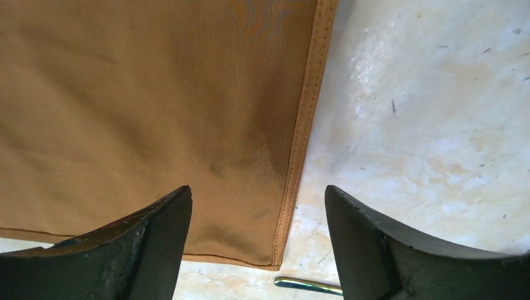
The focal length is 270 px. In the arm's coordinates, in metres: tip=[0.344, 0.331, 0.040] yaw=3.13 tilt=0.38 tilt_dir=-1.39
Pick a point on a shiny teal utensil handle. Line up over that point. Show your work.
Shiny teal utensil handle: at (282, 281)
Spot straight below the gripper: (260, 173)
Gap right in the image ≈ 0.017 m
Gap up in the image ≈ -0.109 m
Image right, in the arm's axes = (cos(yaw), sin(yaw)) = (cos(3.13), sin(3.13)) = (-1.000, 0.012)
Image up, in the arm's axes = (-sin(yaw), cos(yaw)) = (-0.012, -1.000)
Move = gap right · image right + gap up · image up = 0.017 · (-1.000, 0.012) + (-0.109) · (-0.012, -1.000) = (-0.016, 0.109) m
Goal = tip + move = (0.344, 0.331) + (-0.016, 0.109) = (0.328, 0.440) m
Length of the move = √((-0.016)² + 0.109²) = 0.110 m
Lined up to begin with (within 0.02 m)? 0.110 ≥ 0.02, so no
